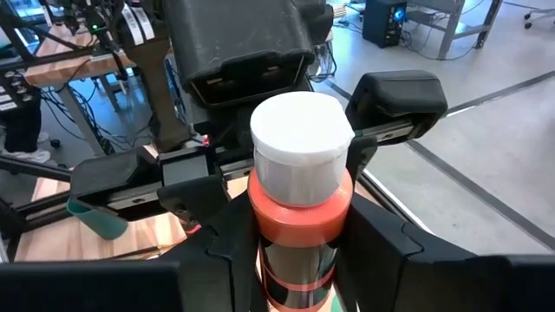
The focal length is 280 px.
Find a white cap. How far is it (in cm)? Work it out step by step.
Position in the image: (301, 130)
Endpoints: (251, 129), (351, 129)
Apparent size = 351 - 251 = 100 px
Physical size ~ 2.6 cm
Distance from the camera = focal length * physical size / apparent size = 280 * 2.6 / 100 = 7.3 cm
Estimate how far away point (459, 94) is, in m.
2.53
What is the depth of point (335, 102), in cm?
7.9
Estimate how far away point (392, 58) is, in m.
3.22
